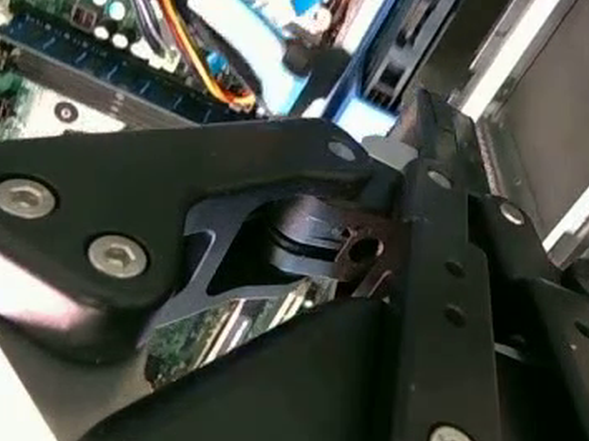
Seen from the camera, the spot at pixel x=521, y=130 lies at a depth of 0.296 meters.
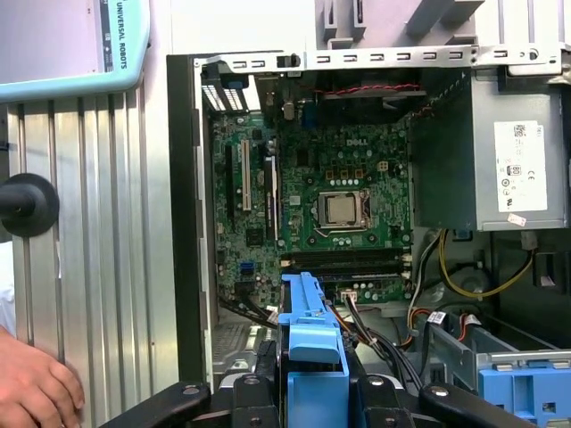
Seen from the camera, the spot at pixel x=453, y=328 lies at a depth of 0.422 meters.
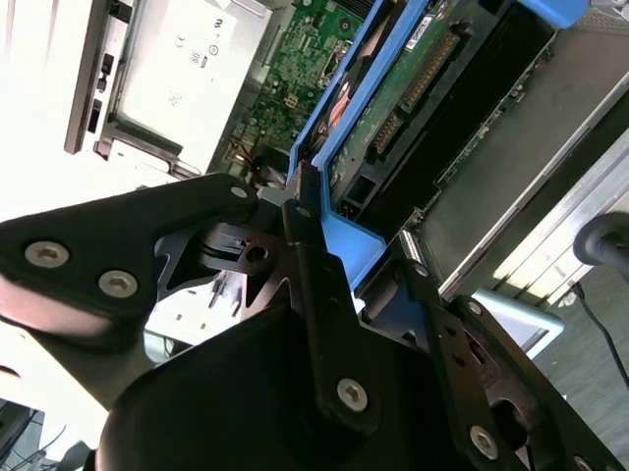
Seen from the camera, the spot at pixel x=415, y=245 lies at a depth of 0.459 meters.
